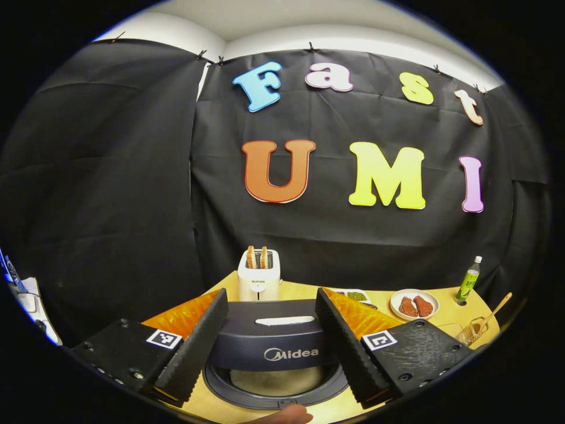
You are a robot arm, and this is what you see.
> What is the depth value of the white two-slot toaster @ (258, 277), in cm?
Looks like 46.2 cm.
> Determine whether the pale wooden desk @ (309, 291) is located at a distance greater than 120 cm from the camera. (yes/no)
no
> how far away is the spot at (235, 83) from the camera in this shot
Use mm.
Around 727 mm.
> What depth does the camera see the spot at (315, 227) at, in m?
Approximately 0.740 m.
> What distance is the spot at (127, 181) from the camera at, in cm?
About 55.4 cm from the camera.
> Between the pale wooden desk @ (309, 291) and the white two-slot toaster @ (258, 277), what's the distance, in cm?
Somewhere around 27.2 cm.
